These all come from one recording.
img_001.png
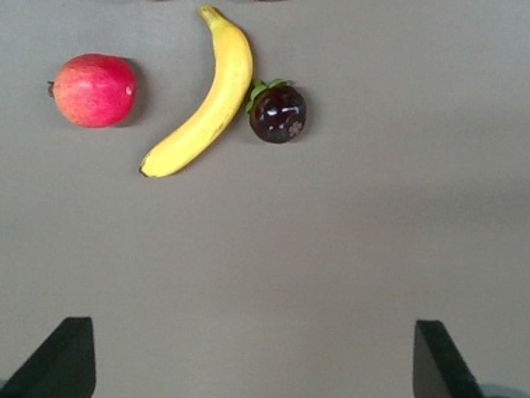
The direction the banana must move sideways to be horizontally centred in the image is right.
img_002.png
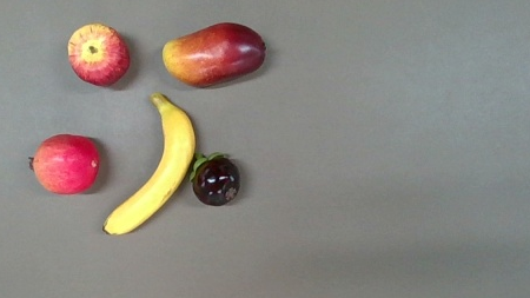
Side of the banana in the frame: left.
